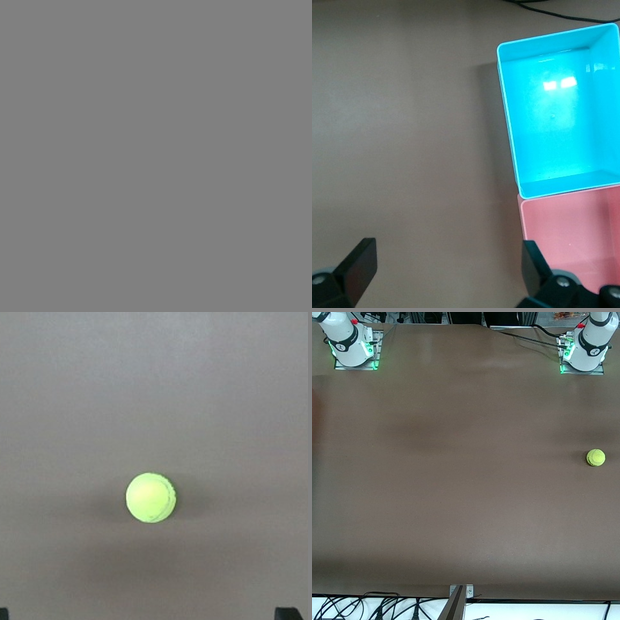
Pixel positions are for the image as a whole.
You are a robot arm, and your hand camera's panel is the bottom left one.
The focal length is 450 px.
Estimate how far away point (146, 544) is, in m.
0.639
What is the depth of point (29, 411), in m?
0.615
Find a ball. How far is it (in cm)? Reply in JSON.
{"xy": [151, 499], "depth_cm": 58.0}
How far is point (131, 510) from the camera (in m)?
0.594
